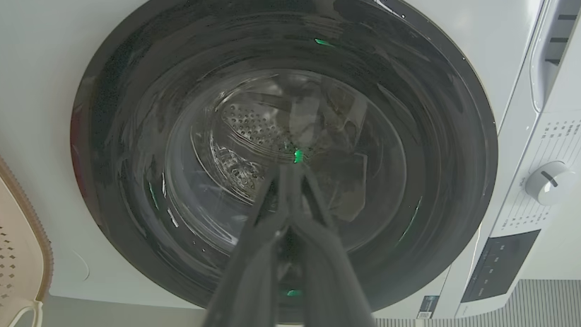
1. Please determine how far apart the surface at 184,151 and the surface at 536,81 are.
approx. 42.6 centimetres
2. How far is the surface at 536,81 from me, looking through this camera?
approx. 37.2 centimetres
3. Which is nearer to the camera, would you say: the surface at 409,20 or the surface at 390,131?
the surface at 409,20
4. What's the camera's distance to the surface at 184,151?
approx. 45.1 centimetres
